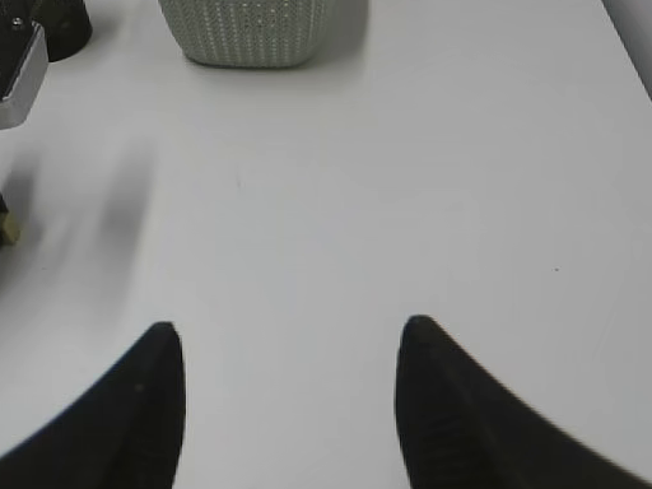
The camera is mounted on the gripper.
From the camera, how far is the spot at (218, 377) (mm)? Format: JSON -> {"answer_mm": 355}
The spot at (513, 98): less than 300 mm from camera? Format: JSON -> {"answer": false}
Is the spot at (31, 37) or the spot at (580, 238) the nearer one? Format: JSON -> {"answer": "spot at (31, 37)"}
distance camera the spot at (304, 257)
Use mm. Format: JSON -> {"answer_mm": 406}
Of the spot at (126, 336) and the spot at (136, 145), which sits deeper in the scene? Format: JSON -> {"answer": "spot at (136, 145)"}
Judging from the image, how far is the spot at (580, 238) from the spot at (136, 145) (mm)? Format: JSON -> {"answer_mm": 320}
